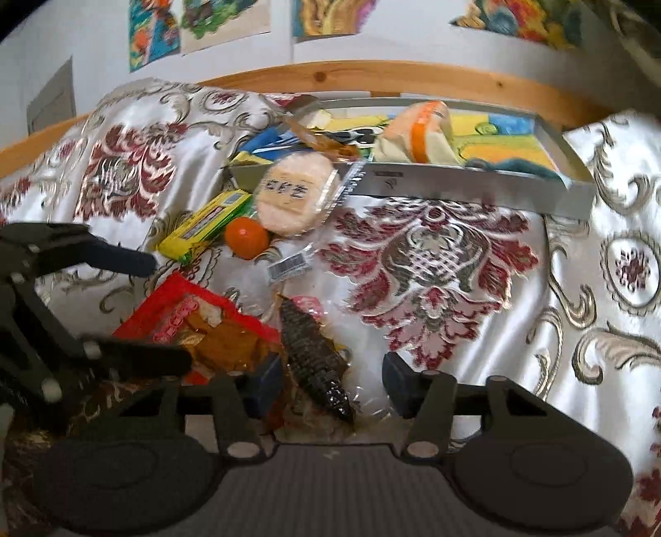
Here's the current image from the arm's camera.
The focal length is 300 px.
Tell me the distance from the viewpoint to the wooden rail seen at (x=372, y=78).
The camera sees the wooden rail seen at (x=372, y=78) at a depth of 39.0 cm.

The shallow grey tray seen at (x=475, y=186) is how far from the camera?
The estimated depth of the shallow grey tray seen at (x=475, y=186) from the camera is 21.3 cm.

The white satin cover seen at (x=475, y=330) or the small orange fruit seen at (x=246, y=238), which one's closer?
Between the small orange fruit seen at (x=246, y=238) and the white satin cover seen at (x=475, y=330), the one that comes first in depth is the white satin cover.

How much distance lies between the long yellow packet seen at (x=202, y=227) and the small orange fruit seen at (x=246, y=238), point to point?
From the long yellow packet seen at (x=202, y=227) to the small orange fruit seen at (x=246, y=238) it is 6.0 cm.

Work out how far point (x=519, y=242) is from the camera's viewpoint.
Point (x=519, y=242) appears at a camera distance of 19.1 cm.

